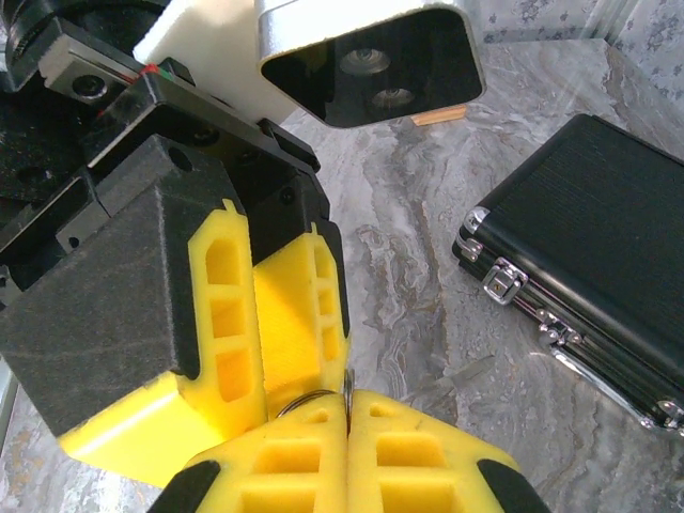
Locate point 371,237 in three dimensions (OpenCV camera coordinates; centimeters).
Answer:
(2.5, -1.7, 38.1)

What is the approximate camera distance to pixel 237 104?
12.0cm

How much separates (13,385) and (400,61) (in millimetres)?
345

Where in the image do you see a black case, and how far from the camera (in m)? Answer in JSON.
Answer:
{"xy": [599, 245], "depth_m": 0.304}

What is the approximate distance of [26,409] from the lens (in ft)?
0.928

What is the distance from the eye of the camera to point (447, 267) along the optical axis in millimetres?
367

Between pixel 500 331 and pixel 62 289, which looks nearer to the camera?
pixel 62 289

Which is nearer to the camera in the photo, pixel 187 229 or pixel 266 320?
pixel 187 229

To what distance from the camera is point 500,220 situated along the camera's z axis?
0.312 meters

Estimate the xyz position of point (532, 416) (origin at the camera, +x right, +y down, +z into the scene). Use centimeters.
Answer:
(13.6, 11.5, 29.9)

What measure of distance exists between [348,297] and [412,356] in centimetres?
6.9

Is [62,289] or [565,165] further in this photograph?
[565,165]

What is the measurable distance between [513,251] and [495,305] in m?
0.064

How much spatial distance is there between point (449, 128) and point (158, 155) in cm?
44.1

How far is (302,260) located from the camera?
122 mm

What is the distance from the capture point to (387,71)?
9.3 centimetres

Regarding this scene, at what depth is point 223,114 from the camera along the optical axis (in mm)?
102

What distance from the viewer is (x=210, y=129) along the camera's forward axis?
9.5 cm
